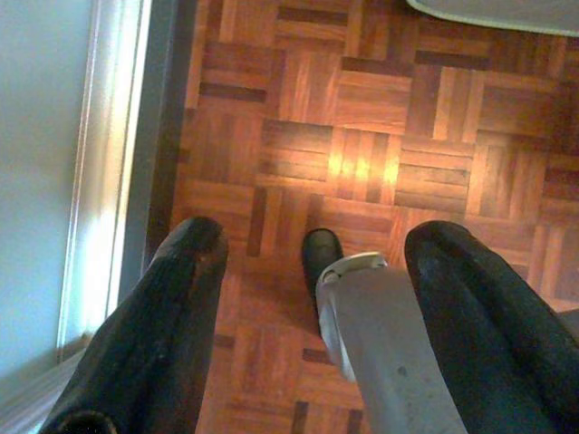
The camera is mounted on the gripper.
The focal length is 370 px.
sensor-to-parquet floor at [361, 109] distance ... 63.6 centimeters
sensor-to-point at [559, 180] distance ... 62.4 centimeters
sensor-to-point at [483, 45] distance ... 61.9 centimeters
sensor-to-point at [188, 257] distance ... 7.7 centimeters
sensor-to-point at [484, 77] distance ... 62.2 centimeters
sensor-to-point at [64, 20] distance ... 47.4 centimeters
